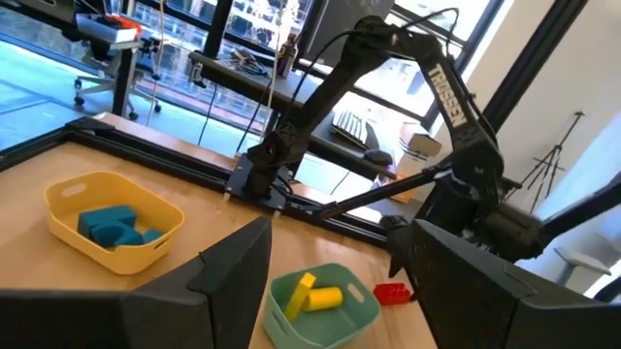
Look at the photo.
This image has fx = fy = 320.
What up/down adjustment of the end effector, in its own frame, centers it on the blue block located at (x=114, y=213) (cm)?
Down 13.7 cm

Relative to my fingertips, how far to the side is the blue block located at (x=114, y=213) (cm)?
Left 28.2 cm

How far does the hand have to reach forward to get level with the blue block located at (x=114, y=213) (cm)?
28.5 cm

